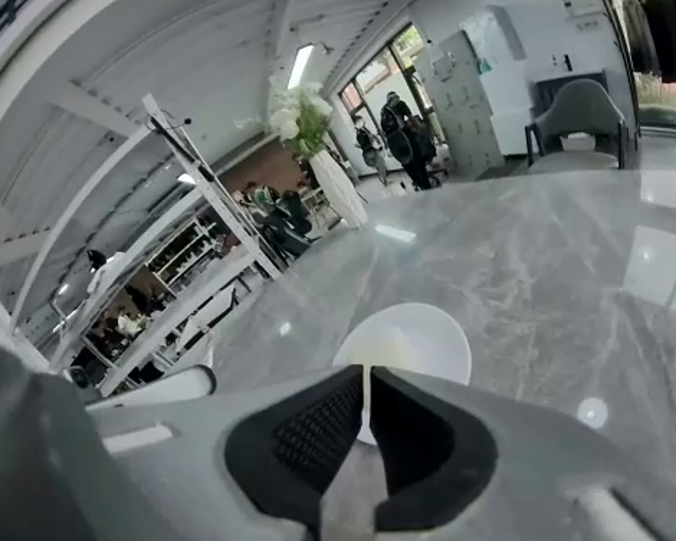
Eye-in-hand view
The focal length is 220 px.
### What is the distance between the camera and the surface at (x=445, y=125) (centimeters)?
Around 245.1 cm.

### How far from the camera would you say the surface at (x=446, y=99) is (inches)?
Around 83.9 in.

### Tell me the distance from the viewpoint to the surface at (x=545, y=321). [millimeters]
Around 140 mm.

